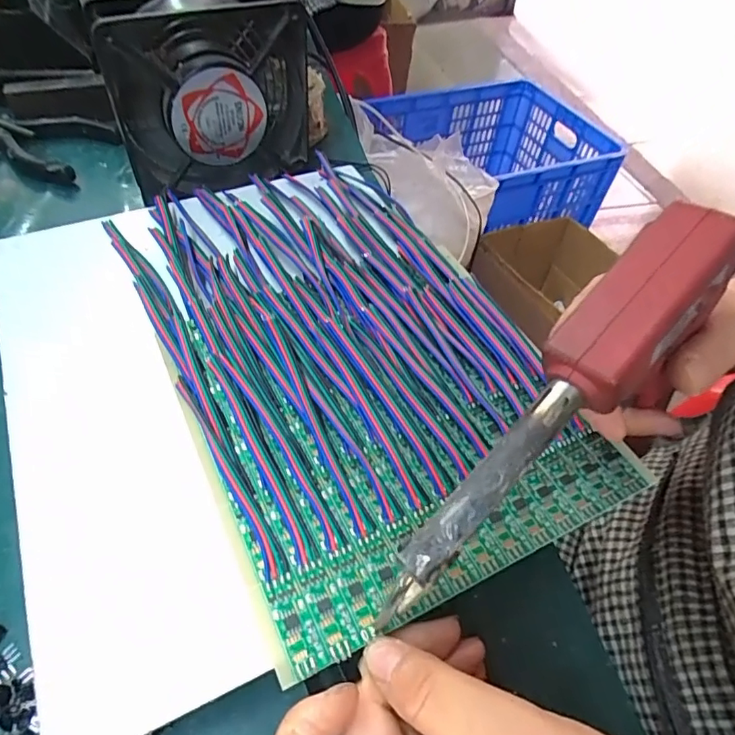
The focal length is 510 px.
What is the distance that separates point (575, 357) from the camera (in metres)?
0.17

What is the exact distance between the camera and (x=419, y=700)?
0.14m

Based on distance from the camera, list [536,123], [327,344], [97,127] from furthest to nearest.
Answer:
[536,123]
[97,127]
[327,344]

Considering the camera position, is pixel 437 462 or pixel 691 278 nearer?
pixel 691 278

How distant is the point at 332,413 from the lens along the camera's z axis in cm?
22.1

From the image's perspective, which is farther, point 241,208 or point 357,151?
point 357,151

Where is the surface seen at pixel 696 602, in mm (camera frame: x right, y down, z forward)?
(154, 111, 248)

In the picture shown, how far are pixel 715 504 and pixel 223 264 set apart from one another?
0.24 m

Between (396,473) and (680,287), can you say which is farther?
(396,473)

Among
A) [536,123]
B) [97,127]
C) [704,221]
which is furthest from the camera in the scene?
[536,123]

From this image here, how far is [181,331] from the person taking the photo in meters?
0.24

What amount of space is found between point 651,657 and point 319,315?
9.05 inches

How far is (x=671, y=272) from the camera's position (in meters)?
0.17

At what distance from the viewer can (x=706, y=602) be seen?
24.6cm

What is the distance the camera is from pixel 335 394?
8.97 inches

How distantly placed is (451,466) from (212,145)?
25.7cm

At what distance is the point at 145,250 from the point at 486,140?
1.46 meters

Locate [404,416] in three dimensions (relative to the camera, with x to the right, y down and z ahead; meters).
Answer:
(0.016, 0.022, 0.225)

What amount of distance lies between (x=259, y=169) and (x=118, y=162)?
11.1 centimetres

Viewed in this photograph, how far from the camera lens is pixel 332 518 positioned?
0.638 feet

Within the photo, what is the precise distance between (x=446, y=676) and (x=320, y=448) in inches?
3.74

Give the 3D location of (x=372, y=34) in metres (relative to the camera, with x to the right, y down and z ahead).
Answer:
(0.011, -0.849, 1.309)

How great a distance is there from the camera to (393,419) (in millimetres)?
224
